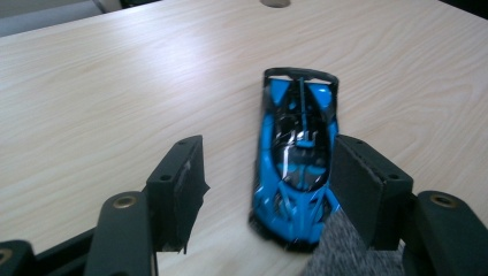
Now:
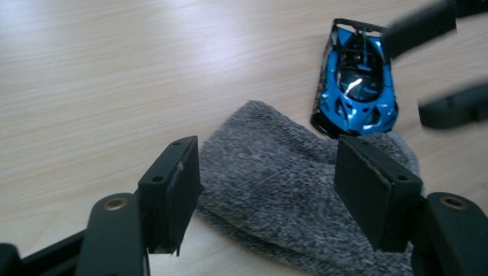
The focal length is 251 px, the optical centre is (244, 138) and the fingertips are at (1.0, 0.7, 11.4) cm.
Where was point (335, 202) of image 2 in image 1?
out of view
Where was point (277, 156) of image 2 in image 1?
out of view
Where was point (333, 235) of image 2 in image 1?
out of view
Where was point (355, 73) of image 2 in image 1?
[294, 150]
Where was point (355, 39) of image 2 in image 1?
[291, 94]
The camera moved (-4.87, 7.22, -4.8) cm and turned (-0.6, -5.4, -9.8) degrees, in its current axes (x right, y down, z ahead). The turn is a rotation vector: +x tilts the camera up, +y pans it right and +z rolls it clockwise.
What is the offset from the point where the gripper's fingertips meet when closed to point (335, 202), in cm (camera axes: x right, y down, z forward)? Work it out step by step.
Same point in image 1: out of view, so can't triangulate
Estimated depth ~ 16.3 cm
Right of the camera = (x - centre x) * depth / focal length = (335 - 244) * 16.3 / 251 = 5.9 cm
Down from the camera = (y - centre y) * depth / focal length = (202 - 138) * 16.3 / 251 = 4.2 cm
From the fingertips = (right, down, depth) - fingertips = (5.9, 4.2, 16.3) - (1.0, 0.7, 11.4) = (4.9, 3.5, 4.9) cm
Is that point where the fingertips would close? no
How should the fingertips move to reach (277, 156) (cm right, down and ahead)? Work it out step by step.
Same point in image 1: out of view, so can't triangulate
Estimated depth ~ 18.2 cm
Right of the camera = (x - centre x) * depth / focal length = (277 - 244) * 18.2 / 251 = 2.4 cm
Down from the camera = (y - centre y) * depth / focal length = (156 - 138) * 18.2 / 251 = 1.3 cm
From the fingertips = (right, down, depth) - fingertips = (2.4, 1.3, 18.2) - (1.0, 0.7, 11.4) = (1.4, 0.6, 6.8) cm
Is that point where the fingertips would close? no
